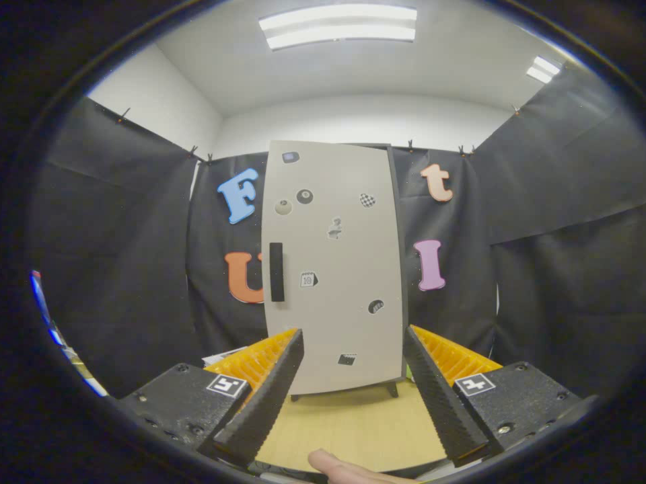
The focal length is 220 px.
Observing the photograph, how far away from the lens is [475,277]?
3.094 ft

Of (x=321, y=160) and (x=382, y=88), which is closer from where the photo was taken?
(x=321, y=160)

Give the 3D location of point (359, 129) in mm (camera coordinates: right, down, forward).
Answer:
(257, -1002, 1443)

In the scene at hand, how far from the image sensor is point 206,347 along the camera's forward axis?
982 mm

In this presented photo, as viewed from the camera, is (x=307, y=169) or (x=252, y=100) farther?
(x=252, y=100)

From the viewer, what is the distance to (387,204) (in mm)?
534

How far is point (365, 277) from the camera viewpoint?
496mm

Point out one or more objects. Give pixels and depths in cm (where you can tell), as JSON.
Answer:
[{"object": "black vertical handle", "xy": [276, 271]}, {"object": "wooden tabletop", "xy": [348, 423]}, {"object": "shoe cabinet", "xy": [334, 269], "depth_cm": 49.0}]

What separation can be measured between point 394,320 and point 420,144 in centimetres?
143.7

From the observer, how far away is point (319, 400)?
0.549m

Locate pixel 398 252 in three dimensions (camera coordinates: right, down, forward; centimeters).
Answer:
(18.5, 3.0, 51.4)

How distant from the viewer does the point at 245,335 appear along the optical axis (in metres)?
0.979

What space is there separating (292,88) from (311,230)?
6.336 ft

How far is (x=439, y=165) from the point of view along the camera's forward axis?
108.5 centimetres

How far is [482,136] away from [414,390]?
2.091 m

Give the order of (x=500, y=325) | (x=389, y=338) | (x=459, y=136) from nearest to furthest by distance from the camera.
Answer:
(x=389, y=338), (x=500, y=325), (x=459, y=136)

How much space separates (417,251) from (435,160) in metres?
0.656

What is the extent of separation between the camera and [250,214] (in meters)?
1.142
